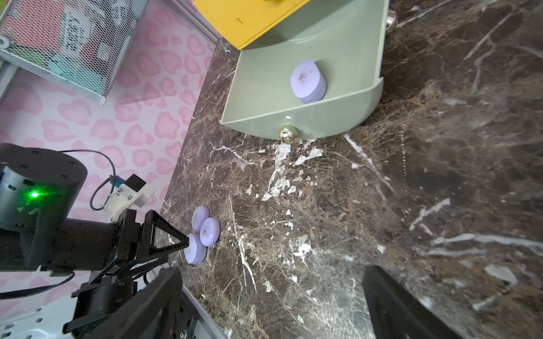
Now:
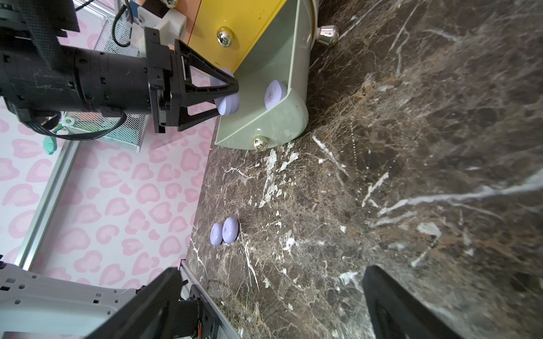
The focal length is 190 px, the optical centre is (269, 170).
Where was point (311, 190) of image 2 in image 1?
[339, 196]
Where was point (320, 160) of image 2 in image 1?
[354, 165]
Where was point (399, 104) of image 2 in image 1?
[472, 125]
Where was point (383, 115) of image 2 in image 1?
[449, 133]
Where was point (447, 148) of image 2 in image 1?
[535, 189]
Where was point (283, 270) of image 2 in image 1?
[293, 278]
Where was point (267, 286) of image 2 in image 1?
[269, 290]
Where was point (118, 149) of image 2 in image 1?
[73, 95]
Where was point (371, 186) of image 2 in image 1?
[425, 209]
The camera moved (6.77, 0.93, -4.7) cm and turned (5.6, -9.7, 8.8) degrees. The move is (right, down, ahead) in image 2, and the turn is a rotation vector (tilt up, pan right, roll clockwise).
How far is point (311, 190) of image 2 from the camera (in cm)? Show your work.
Same point in image 1: (339, 196)
Lens distortion: small
Corrected for the turn = (339, 196) rotated by (-5.6, 9.7, -8.8) degrees = (385, 203)
Disparity in x = 385 − 311 = 74 px
Pixels from centre = 385 − 269 = 116 px
Depth = (focal length × move right − pixels from centre × move ahead) ÷ disparity = (190 × 6.77 − 116 × (-4.7)) ÷ 74 = (1286.3 − (-545.2)) ÷ 74 = 1831.5 ÷ 74 = 24.8 cm
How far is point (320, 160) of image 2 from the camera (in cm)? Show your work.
Same point in image 1: (354, 165)
Lens distortion: small
Corrected for the turn = (354, 165) rotated by (-5.6, 9.7, -8.8) degrees = (395, 167)
Disparity in x = 395 − 320 = 75 px
Pixels from centre = 395 − 269 = 126 px
Depth = (focal length × move right − pixels from centre × move ahead) ÷ disparity = (190 × 6.77 − 126 × (-4.7)) ÷ 75 = (1286.3 − (-592.2)) ÷ 75 = 1878.5 ÷ 75 = 25.0 cm
